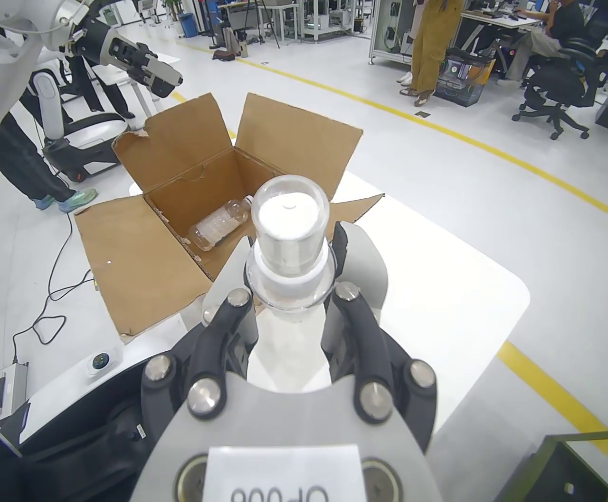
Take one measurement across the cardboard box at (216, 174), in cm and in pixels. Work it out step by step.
Physical span: about 42.3 cm
Opposite edges: (91, 267), (303, 110)
Span in the image = sqrt((303 - 91)^2 + (267 - 110)^2) = 264 px
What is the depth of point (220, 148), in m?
0.530
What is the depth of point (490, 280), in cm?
45.0
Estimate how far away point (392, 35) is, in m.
2.827
